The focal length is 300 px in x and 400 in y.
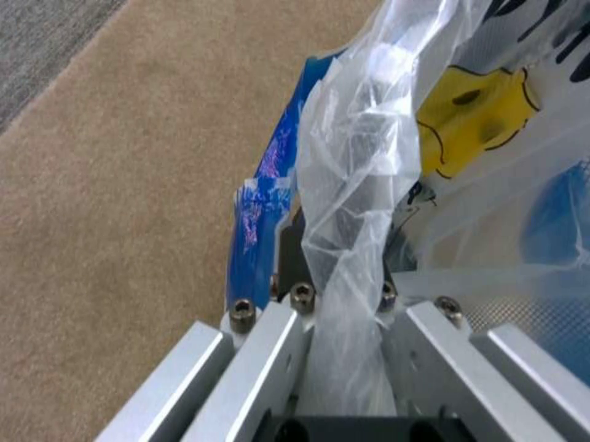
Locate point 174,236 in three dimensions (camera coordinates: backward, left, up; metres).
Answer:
(-0.406, 0.162, -0.015)

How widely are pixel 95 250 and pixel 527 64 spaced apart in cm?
44.4

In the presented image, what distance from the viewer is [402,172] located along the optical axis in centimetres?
9.4

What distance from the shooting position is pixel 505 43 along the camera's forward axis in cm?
15.1

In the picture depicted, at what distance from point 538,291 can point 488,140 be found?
89mm

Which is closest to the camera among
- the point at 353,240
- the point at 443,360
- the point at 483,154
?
the point at 443,360

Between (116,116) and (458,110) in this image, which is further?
(116,116)

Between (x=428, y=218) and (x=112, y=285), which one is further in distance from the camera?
(x=112, y=285)

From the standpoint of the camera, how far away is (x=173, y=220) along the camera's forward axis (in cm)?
41.1

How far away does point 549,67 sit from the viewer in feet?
0.52

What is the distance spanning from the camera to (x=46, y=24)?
42.5cm

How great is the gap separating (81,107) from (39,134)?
58 mm

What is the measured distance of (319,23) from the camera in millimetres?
581

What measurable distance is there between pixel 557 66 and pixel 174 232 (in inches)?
15.80

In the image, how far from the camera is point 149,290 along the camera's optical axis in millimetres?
380

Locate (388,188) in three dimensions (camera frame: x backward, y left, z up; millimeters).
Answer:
(-94, -30, 8)

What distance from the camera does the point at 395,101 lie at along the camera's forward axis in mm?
95

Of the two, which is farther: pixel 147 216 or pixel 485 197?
pixel 147 216

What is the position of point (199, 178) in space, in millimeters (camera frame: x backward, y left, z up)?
(-436, 138, 48)

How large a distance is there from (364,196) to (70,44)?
0.52 meters

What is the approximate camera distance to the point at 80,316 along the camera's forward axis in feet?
1.15

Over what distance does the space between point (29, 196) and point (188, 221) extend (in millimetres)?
192

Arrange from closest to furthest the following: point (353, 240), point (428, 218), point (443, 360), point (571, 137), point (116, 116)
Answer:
point (443, 360) < point (353, 240) < point (571, 137) < point (428, 218) < point (116, 116)
